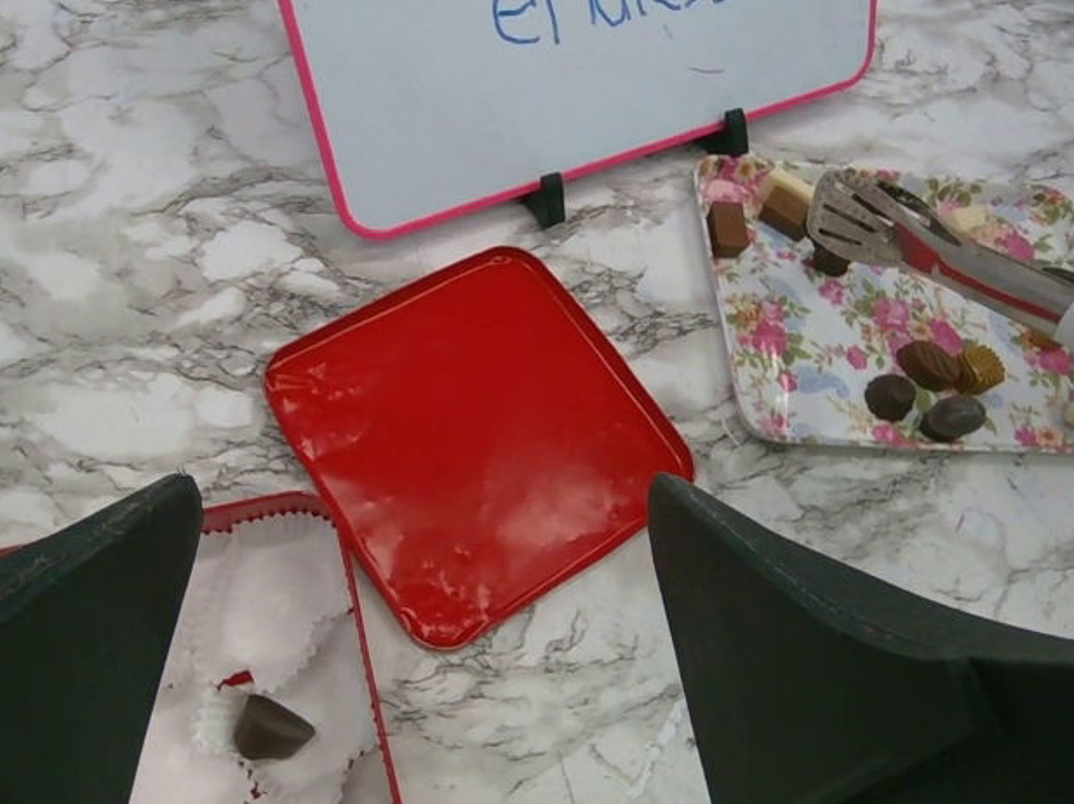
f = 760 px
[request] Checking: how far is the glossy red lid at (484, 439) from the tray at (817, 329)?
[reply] Approx. 0.233 metres.
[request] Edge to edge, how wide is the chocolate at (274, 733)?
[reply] Approx. 0.030 metres.
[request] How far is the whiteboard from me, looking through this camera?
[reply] Approx. 0.434 metres.
